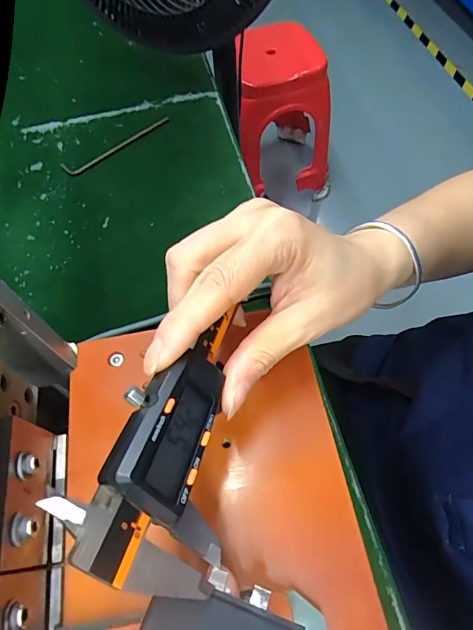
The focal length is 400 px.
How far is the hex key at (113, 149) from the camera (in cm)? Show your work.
Endpoints: (61, 169), (169, 120)
True size ≈ 14.7 cm
Size in the image = √((169 − 61)² + (169 − 120)²) = 119 px
Distance = focal length × true size / size in the image = 400 × 14.7 / 119 = 49.4 cm
